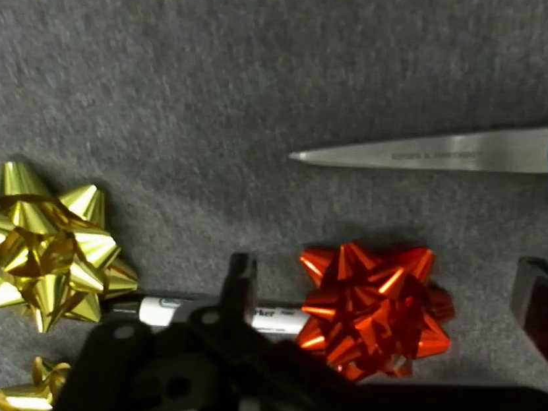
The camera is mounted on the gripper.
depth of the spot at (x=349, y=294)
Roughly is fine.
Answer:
Looks like 0.18 m.
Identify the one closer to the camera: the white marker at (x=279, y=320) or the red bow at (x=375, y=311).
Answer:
The red bow is closer to the camera.
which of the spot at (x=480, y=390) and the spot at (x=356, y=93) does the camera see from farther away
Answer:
The spot at (x=356, y=93) is farther.
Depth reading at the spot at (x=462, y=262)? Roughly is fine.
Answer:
Approximately 0.19 m.
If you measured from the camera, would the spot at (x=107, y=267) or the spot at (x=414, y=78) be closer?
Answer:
The spot at (x=414, y=78) is nearer the lens.
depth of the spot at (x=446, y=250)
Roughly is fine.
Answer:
That's 0.19 m.
